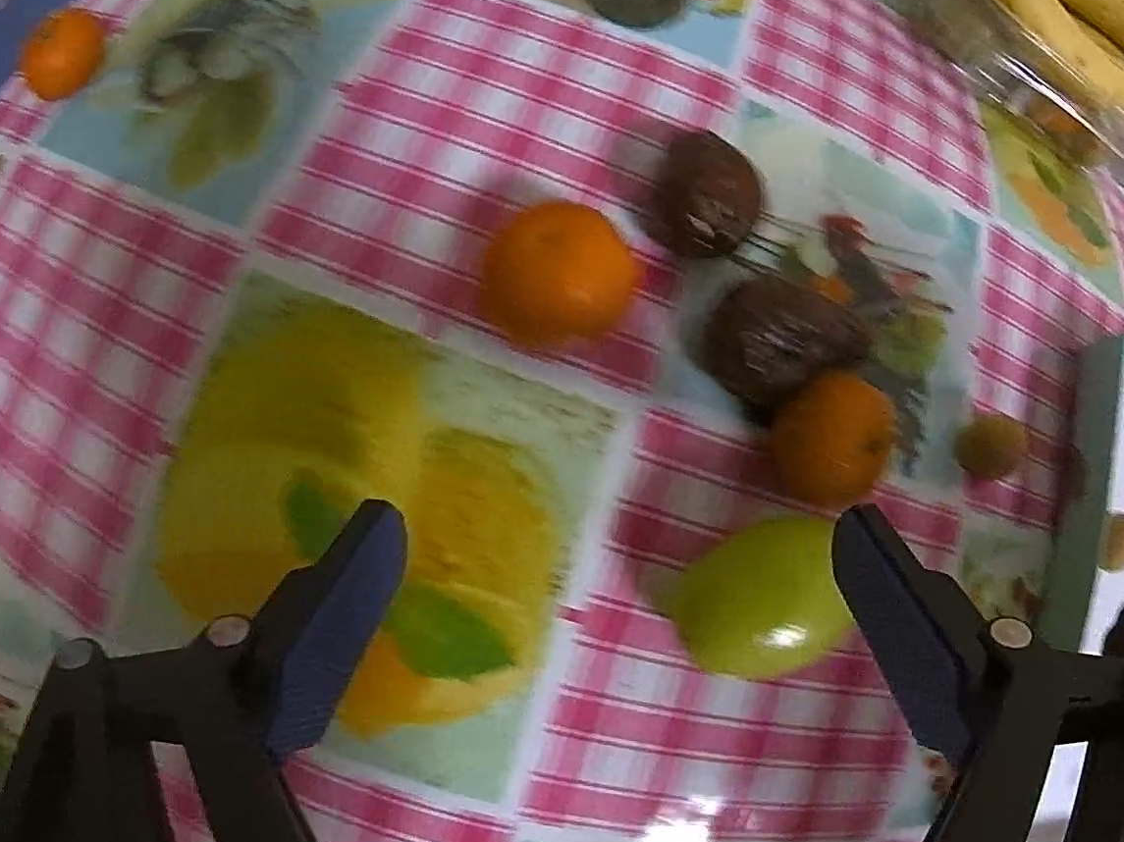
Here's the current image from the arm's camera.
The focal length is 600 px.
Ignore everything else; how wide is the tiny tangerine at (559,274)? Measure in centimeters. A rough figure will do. roughly 4 centimetres
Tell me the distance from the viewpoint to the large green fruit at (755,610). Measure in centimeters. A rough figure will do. roughly 12 centimetres
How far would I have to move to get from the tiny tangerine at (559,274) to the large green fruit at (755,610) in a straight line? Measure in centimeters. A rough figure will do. roughly 9 centimetres
